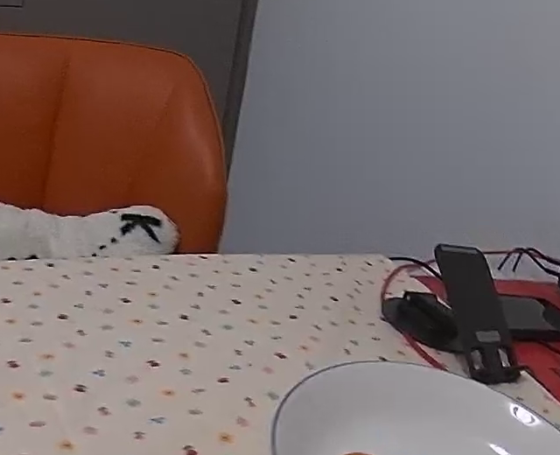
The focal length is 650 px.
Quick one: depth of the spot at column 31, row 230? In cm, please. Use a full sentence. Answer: From where the picture was taken, the spot at column 31, row 230 is about 71.5 cm away.
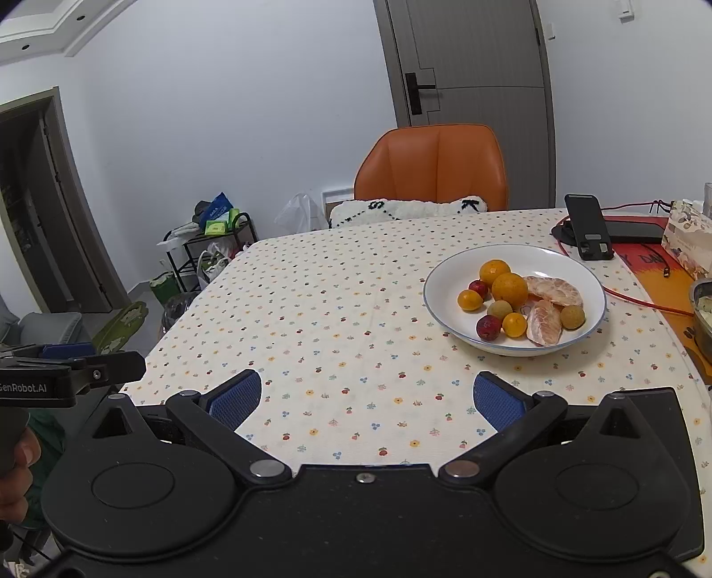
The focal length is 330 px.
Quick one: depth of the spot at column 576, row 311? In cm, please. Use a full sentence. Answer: From where the picture was taken, the spot at column 576, row 311 is about 28.7 cm away.
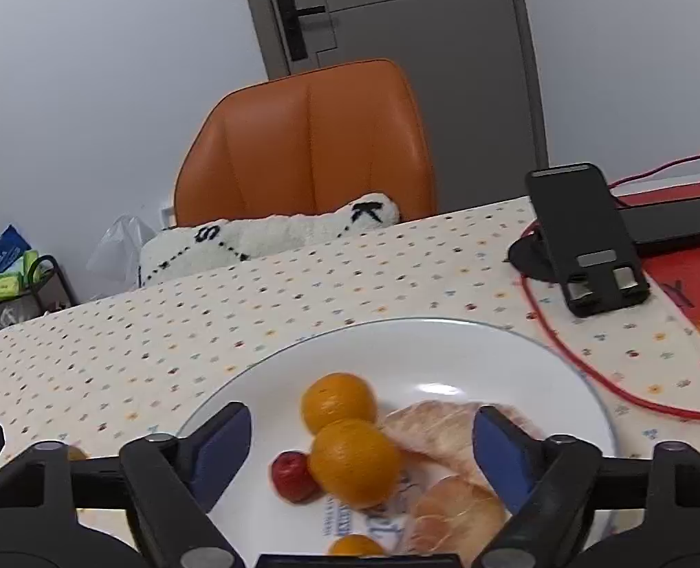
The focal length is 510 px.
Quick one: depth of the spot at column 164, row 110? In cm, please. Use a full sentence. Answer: From where the picture was taken, the spot at column 164, row 110 is about 159.5 cm away.
